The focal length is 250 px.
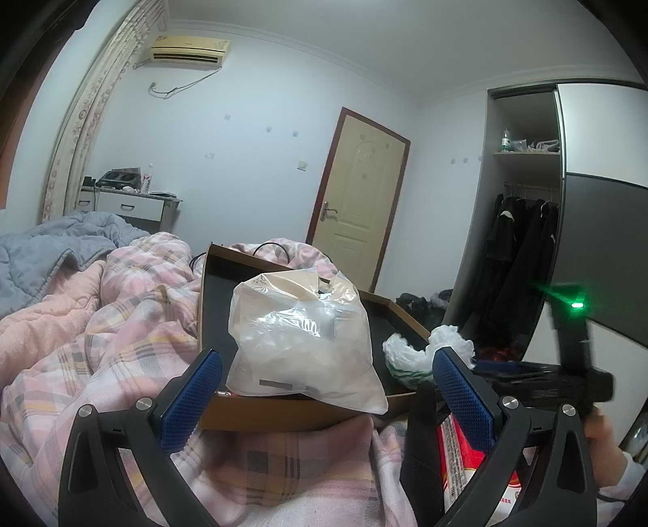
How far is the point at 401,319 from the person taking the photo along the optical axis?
404 millimetres

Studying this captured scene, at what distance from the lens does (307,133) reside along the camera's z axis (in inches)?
81.15

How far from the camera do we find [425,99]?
7.229ft

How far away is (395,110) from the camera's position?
2.320 meters

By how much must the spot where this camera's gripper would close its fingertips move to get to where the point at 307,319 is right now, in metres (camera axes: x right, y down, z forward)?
(-0.010, -0.009, 0.010)

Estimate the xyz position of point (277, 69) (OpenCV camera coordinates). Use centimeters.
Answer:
(-46.0, -194.1, 175.2)

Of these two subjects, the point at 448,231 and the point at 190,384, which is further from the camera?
the point at 448,231

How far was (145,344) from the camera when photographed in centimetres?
13.7

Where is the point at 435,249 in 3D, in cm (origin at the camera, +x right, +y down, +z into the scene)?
(96.3, -20.9, 203.5)

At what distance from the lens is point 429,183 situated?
2.204m

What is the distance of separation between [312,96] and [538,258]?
7.485 feet

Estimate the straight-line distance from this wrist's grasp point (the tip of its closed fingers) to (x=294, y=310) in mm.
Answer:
26

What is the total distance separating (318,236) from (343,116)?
4.104 ft

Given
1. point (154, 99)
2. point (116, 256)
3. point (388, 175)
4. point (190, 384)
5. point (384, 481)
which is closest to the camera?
point (190, 384)

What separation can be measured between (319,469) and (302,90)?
2602mm

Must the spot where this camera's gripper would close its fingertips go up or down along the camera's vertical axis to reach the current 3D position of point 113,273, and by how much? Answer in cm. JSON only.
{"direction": "up", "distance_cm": 3.5}

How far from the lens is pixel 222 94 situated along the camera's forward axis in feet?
5.410

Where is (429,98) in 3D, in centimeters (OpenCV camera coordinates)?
(119.3, -200.3, 214.2)

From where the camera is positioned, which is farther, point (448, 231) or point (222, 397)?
point (448, 231)

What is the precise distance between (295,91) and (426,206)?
5.518ft

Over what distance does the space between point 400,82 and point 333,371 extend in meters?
3.052

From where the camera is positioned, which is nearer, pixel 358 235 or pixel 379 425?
pixel 379 425

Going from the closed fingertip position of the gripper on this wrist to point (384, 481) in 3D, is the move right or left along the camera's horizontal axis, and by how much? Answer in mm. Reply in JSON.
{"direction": "right", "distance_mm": 33}

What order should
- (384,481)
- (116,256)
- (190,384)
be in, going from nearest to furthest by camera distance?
(190,384), (384,481), (116,256)

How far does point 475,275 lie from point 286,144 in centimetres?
185.7

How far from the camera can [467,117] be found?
1.735 m

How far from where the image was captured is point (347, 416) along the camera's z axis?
0.153 m
